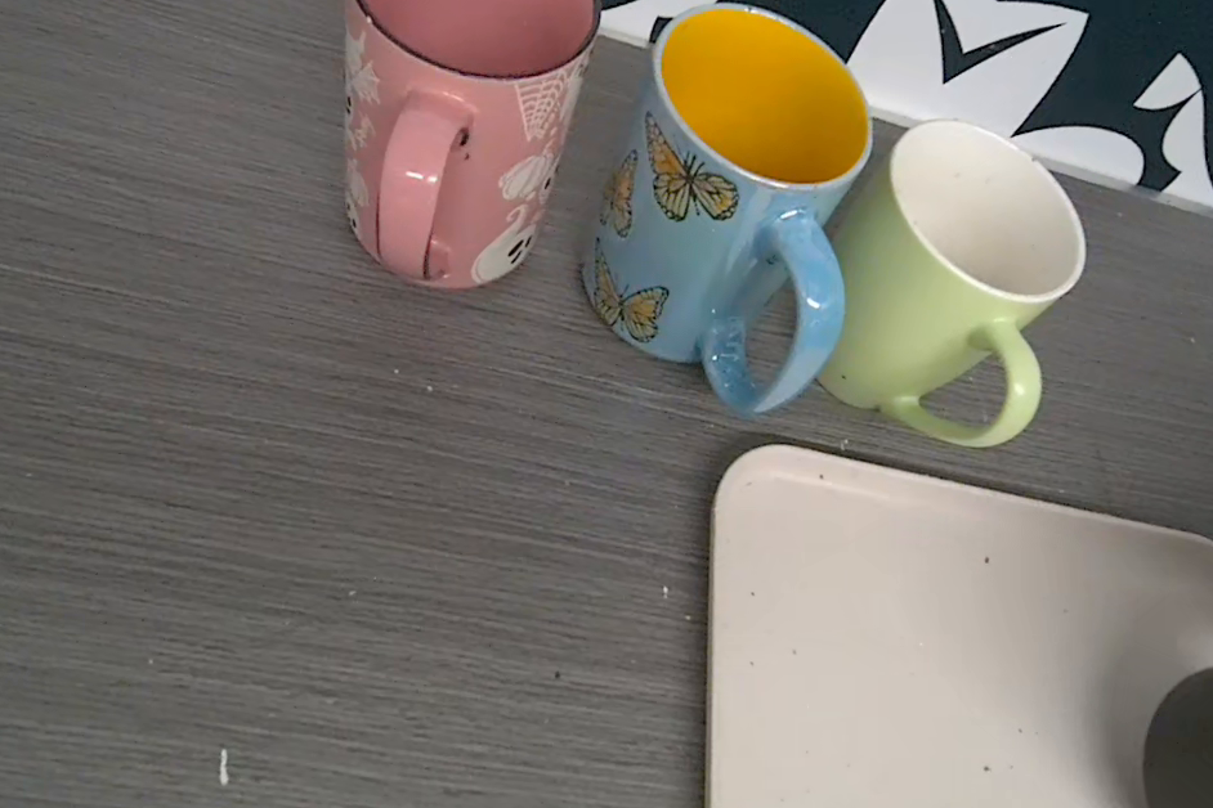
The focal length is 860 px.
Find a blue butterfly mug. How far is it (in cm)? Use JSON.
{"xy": [734, 174], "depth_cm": 29.0}
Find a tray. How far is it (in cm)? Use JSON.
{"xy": [958, 634], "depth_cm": 35.7}
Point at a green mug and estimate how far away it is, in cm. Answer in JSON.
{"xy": [932, 281], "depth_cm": 31.9}
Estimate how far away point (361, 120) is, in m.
0.310
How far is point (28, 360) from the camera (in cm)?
31.7
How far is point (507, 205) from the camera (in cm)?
33.2
